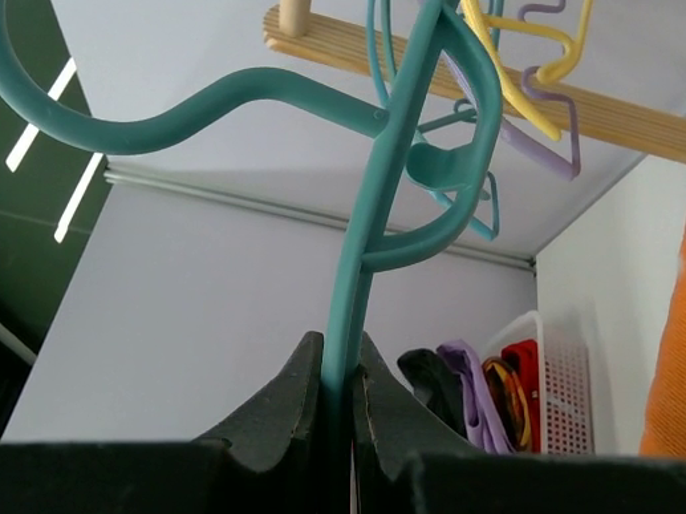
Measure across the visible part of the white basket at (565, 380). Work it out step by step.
Actual size ≈ 22.6 cm
Edge pixels: (513, 320), (592, 443)
Apparent size = √((592 - 513)² + (443 - 320)²) = 146 px
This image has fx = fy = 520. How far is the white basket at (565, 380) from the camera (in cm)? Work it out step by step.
Distance = focal length × actual size / apparent size = 520 × 22.6 / 146 = 80.5 cm
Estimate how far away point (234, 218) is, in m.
1.102
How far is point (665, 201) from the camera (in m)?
0.753
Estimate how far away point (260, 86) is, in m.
0.112
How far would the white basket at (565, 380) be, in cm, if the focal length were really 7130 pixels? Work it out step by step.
Distance = focal length × actual size / apparent size = 7130 × 22.6 / 146 = 1103.7 cm
